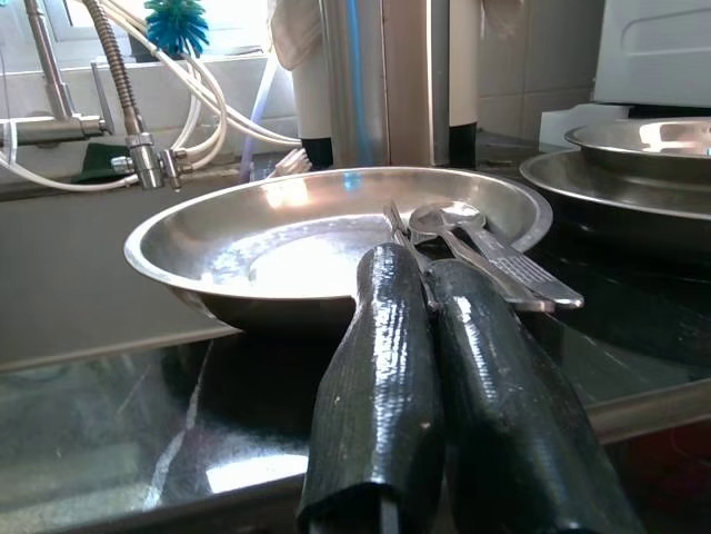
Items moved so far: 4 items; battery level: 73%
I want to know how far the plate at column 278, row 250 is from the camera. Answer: 9.7 inches.
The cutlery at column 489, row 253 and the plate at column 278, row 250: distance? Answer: 4.9 inches.
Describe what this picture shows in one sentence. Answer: A black two-fingered gripper reaches toward metal cutlery resting on a round, shiny metal plate on a dark kitchen counter, with more metal dishes to the right and a faucet behind.
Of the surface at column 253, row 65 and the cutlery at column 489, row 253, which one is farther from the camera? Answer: The surface at column 253, row 65.
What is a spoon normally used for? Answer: Eating or stirring food
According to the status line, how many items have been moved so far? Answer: 4 items
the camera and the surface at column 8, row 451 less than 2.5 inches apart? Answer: No.
